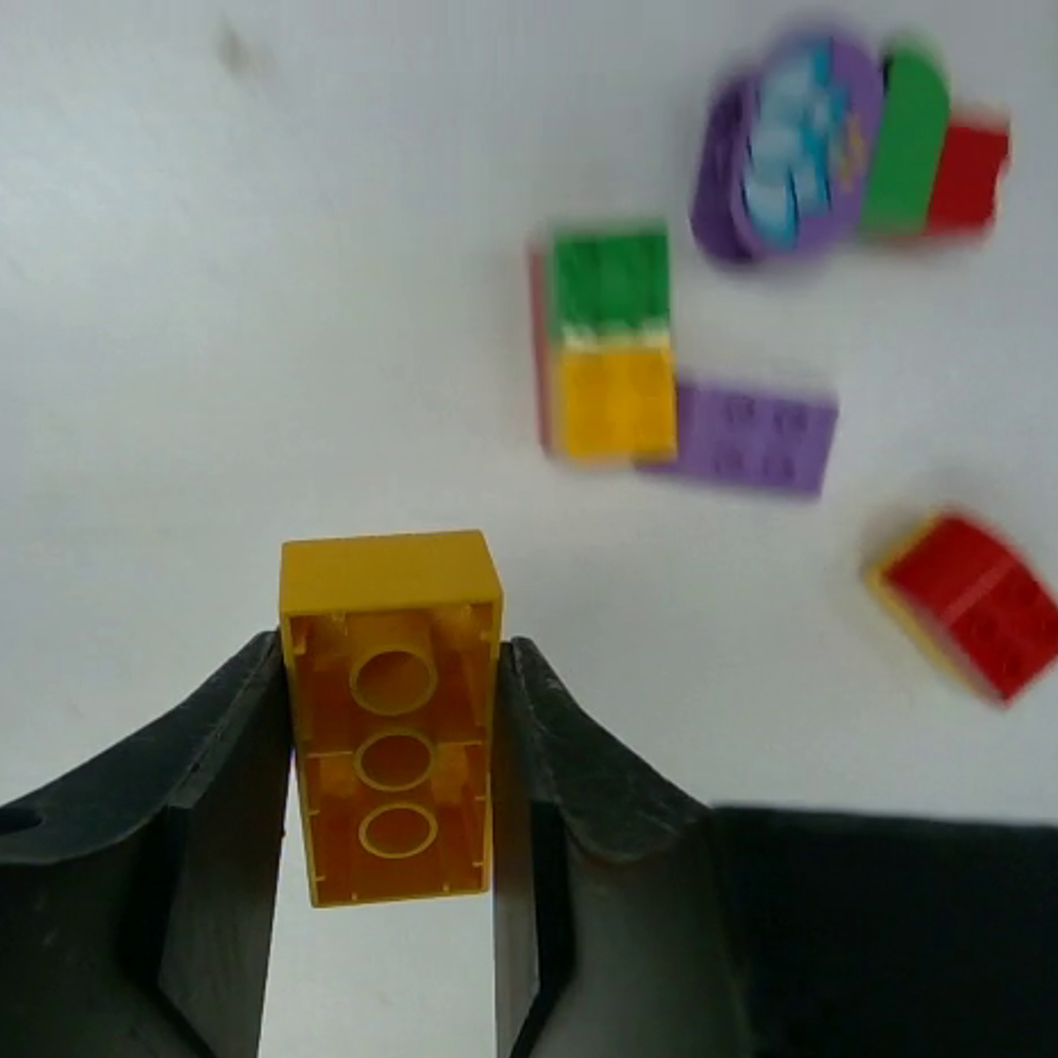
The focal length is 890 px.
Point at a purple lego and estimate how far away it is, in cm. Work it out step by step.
Pixel: (745, 437)
Endpoints: (732, 485), (746, 389)
Size in the image = √((746 - 732)² + (485 - 389)²) = 97 px
Physical size ≈ 3.0 cm
Depth = focal length · physical size / size in the image = 890 · 3.0 / 97 = 27.5 cm
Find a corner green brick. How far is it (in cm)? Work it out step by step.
Pixel: (609, 273)
Endpoints: (550, 283), (668, 283)
Size in the image = 668 - 550 = 118 px
Physical size ≈ 3.3 cm
Depth = focal length · physical size / size in the image = 890 · 3.3 / 118 = 24.9 cm
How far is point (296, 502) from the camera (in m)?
0.28
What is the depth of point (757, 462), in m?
0.27
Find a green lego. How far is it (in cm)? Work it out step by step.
Pixel: (916, 91)
Endpoints: (895, 234), (923, 48)
Size in the image = √((923 - 895)² + (234 - 48)²) = 188 px
Physical size ≈ 4.9 cm
Depth = focal length · physical size / size in the image = 890 · 4.9 / 188 = 23.2 cm
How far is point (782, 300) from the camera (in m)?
0.28
